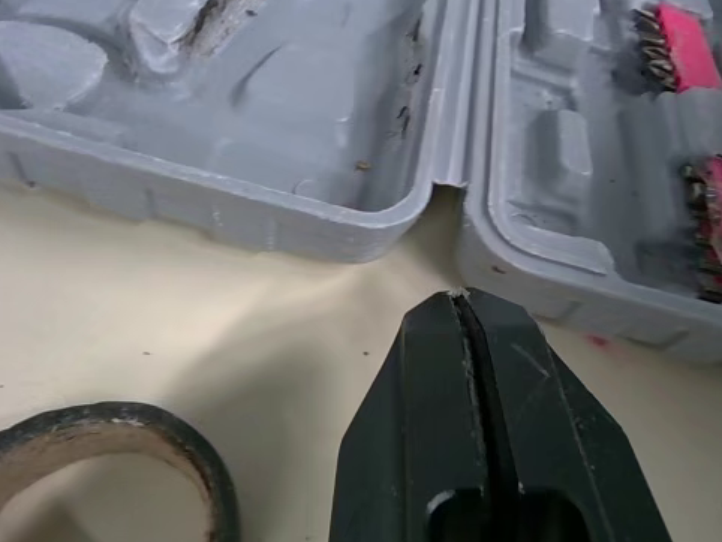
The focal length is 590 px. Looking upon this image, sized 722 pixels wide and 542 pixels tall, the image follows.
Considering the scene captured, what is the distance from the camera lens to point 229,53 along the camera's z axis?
0.512ft

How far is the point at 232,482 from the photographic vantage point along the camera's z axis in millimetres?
98

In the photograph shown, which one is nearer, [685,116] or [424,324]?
[424,324]

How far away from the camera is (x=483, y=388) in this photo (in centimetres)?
7.0

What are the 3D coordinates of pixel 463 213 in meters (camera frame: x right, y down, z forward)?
(0.021, -0.012, 0.121)

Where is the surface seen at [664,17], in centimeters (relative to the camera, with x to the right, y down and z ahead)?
(10.6, -8.9, 19.5)

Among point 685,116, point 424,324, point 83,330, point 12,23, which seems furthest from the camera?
point 685,116

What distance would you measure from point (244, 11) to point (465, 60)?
0.065m

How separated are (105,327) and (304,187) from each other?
50 millimetres

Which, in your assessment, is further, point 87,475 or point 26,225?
point 26,225

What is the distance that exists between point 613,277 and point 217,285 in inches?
3.11

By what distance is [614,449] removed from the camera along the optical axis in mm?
62

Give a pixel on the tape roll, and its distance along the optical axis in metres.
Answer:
(72, 488), 0.097 metres

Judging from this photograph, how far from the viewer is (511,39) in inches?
6.52

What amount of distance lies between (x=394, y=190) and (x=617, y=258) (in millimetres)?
56

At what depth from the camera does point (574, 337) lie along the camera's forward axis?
5.17 inches

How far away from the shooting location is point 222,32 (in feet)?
0.520

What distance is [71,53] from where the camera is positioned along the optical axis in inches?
5.36
